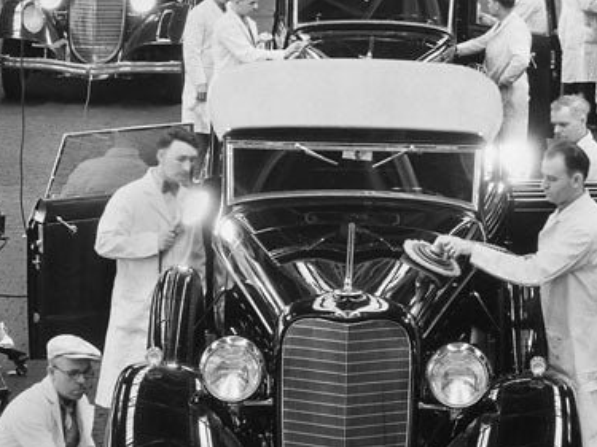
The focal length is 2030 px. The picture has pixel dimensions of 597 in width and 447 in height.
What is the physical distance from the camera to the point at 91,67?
19.1m

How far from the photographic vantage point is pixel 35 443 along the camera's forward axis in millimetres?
8400

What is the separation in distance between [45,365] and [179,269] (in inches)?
105

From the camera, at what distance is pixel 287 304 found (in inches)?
333

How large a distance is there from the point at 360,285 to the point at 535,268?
745mm

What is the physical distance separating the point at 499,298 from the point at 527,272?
42 centimetres

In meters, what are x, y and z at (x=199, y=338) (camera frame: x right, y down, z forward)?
(-0.44, 0.51, 9.09)

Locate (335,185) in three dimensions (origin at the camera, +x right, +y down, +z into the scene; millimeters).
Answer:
(174, -181, 9623)

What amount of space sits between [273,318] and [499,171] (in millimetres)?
1918

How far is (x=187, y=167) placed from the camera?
386 inches

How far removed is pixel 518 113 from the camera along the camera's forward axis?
51.5ft

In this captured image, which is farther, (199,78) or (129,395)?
(199,78)

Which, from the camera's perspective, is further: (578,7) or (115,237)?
(578,7)

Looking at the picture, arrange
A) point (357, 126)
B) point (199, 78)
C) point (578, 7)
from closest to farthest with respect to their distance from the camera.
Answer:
point (357, 126) < point (199, 78) < point (578, 7)

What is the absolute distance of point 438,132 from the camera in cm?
955

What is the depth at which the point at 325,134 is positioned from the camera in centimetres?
960

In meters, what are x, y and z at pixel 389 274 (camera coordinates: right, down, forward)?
(0.39, 0.22, 8.66)

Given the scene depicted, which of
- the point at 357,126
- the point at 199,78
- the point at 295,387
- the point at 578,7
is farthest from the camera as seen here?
the point at 578,7

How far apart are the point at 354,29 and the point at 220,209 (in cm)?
695

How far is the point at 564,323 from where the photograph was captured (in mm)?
8688

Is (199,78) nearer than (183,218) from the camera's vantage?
No

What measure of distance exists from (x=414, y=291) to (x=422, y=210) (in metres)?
0.90

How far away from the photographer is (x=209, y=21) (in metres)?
15.4
